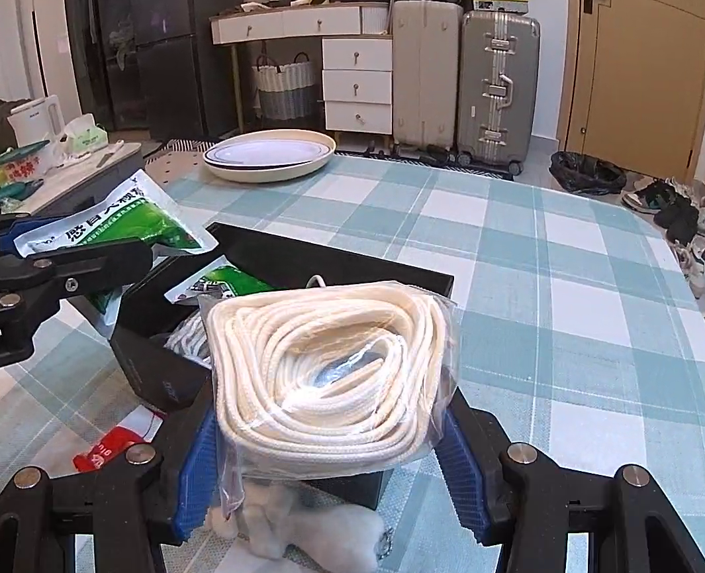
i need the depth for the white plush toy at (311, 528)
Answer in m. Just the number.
0.166
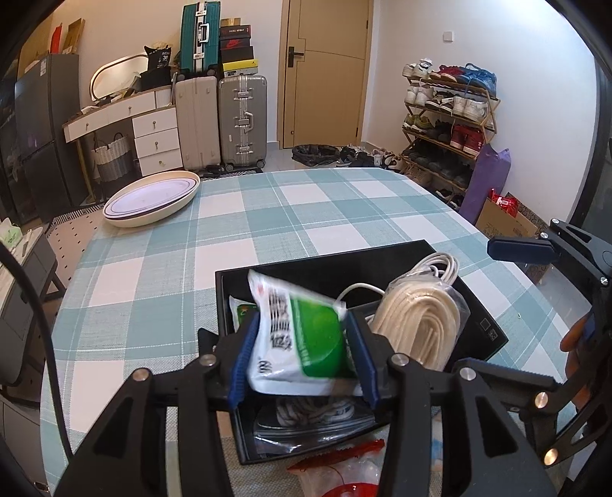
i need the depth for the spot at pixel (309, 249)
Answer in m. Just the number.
0.291
